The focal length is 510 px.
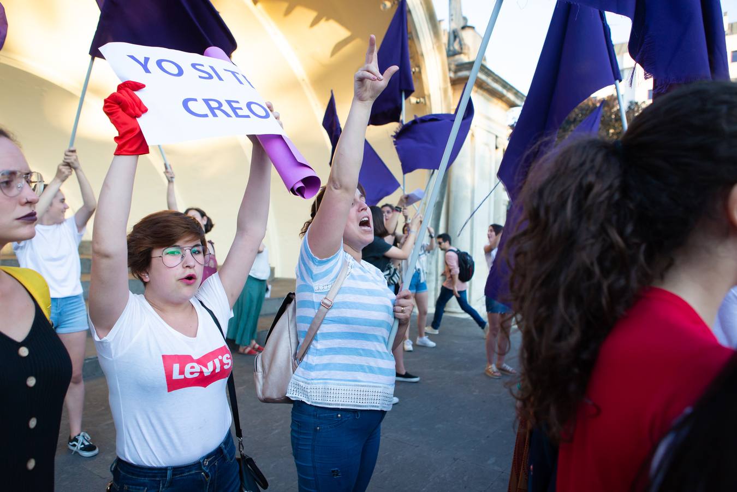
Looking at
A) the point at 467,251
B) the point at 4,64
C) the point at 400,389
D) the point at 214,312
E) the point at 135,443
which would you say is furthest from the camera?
the point at 467,251

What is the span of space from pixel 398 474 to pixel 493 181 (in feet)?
27.4

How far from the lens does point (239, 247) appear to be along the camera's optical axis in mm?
2186

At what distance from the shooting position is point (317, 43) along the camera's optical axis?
9750 millimetres

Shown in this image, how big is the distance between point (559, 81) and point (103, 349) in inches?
97.0

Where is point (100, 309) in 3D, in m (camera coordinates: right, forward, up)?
(-0.88, 1.66, -0.21)

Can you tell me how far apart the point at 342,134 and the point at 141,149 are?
70cm

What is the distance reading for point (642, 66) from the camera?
7.39 feet

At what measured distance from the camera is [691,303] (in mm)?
926

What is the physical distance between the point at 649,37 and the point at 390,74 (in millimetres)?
1158

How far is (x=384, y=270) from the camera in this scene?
509cm

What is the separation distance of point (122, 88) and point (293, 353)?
1187 millimetres

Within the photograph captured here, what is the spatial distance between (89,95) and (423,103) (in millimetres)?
5755

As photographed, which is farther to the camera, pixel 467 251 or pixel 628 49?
pixel 467 251

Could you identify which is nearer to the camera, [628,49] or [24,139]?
[628,49]

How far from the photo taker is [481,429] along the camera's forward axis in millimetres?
4320

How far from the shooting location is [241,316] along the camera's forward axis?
6.59 m

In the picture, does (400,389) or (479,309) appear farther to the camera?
(479,309)

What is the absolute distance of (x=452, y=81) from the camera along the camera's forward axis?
9781 mm

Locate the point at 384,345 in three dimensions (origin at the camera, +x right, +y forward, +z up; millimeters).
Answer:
(65, 2123, -415)

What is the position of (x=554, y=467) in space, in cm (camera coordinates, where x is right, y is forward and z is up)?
(42, 114, -50)

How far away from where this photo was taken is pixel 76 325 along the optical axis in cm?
391

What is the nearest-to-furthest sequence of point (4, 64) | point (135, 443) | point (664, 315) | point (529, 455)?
1. point (664, 315)
2. point (529, 455)
3. point (135, 443)
4. point (4, 64)
